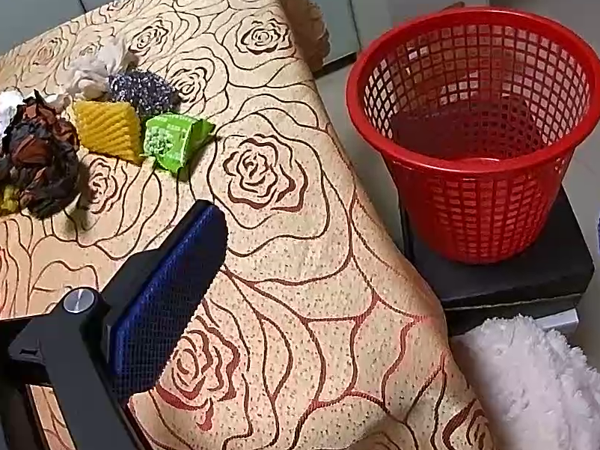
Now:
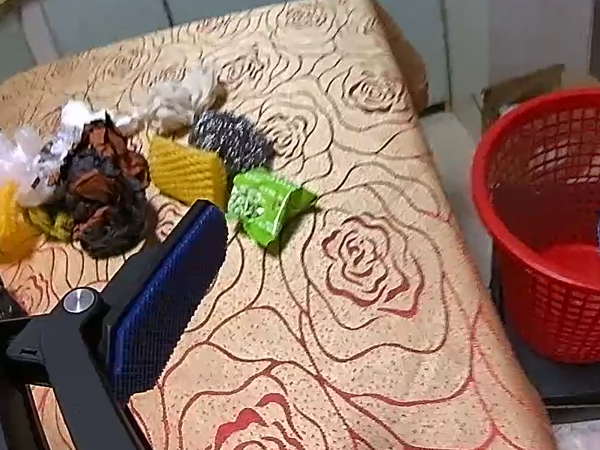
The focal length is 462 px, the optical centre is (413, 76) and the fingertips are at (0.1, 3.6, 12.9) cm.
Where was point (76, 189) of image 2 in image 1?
[18, 157]
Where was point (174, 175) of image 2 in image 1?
[97, 131]
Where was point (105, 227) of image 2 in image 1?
[45, 184]
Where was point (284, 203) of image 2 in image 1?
[187, 134]
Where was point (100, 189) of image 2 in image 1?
[38, 152]
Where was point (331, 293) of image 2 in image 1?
[233, 202]
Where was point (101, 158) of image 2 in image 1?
[35, 125]
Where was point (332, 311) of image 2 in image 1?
[234, 216]
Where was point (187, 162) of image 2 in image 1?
[106, 116]
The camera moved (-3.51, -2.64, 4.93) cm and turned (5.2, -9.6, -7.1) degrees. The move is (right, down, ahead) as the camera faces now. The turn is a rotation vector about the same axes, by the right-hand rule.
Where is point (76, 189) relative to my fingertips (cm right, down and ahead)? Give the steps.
Same point in image 1: (18, 157)
Lens distortion: too large to triangulate
Estimated depth: about 24.7 cm
Right of the camera: about -23.1 cm
Down from the camera: about 7.8 cm
Offset = (right, down, depth) - fingertips = (-23.1, 7.8, 24.7) - (0.1, 3.6, 12.9) = (-23.2, 4.2, 11.8) cm
If I closed now, would that point be between the fingertips? no
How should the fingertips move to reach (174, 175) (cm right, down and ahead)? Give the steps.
Same point in image 1: (97, 131)
Lens distortion: too large to triangulate
Estimated depth: about 29.6 cm
Right of the camera: about -17.2 cm
Down from the camera: about 7.2 cm
Offset = (right, down, depth) - fingertips = (-17.2, 7.2, 29.6) - (0.1, 3.6, 12.9) = (-17.3, 3.6, 16.7) cm
If I closed now, would that point be between the fingertips? no
